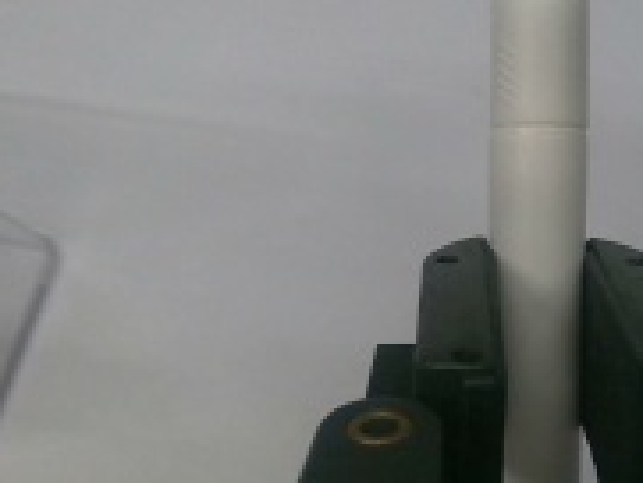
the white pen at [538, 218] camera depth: 3 inches.
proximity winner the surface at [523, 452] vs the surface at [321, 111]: The surface at [523, 452].
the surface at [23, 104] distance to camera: 9 inches.
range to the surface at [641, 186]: 7 inches.
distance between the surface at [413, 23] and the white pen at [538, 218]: 6 inches.
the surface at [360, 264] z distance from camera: 8 inches.
